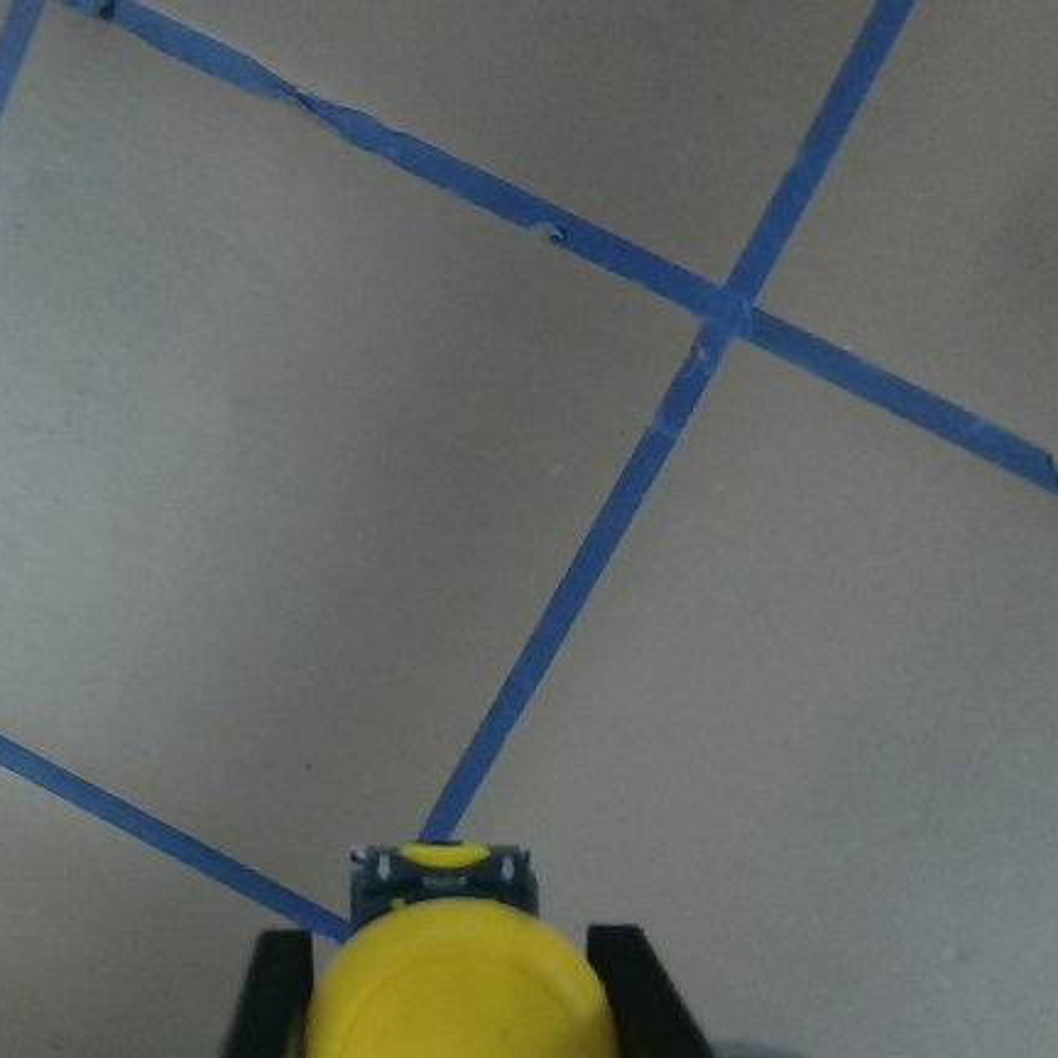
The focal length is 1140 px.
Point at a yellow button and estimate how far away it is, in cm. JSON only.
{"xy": [464, 1046], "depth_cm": 14.0}
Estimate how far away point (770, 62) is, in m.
0.332
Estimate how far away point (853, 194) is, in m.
0.335
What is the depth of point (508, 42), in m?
0.342
